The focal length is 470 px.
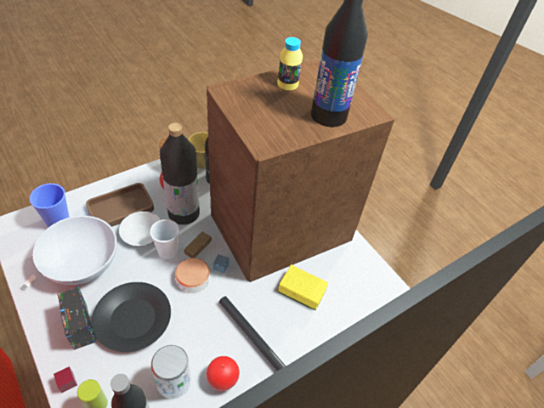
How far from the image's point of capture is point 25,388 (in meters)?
1.681

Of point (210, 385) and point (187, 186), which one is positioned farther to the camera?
point (187, 186)

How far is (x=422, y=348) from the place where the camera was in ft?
3.002

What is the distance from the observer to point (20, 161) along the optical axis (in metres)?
2.379

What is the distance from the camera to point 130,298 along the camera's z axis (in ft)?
3.741

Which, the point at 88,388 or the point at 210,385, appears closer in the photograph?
the point at 88,388

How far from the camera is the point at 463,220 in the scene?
2352 mm

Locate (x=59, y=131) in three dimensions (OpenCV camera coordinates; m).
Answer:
(-1.141, -0.389, 2.543)

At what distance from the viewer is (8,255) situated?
3.928 ft

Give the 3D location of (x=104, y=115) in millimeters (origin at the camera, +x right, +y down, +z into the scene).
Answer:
(-934, -497, 2655)

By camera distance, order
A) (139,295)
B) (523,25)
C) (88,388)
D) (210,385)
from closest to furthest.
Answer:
(88,388) → (210,385) → (139,295) → (523,25)

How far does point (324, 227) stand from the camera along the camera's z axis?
117.6 cm

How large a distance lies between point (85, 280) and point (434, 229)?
1.709 metres

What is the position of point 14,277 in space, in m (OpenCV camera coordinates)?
(-0.629, 0.179, 1.158)

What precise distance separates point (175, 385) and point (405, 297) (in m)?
0.553

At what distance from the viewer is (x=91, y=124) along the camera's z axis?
2597mm

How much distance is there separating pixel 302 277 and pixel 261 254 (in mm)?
128

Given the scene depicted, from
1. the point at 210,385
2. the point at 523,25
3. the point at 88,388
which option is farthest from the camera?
the point at 523,25

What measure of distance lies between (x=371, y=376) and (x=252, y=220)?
0.392 metres

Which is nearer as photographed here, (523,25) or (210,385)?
(210,385)

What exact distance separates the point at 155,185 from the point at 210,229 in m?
0.227

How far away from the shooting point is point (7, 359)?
5.545 ft

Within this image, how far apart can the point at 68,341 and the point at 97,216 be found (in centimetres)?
35.7
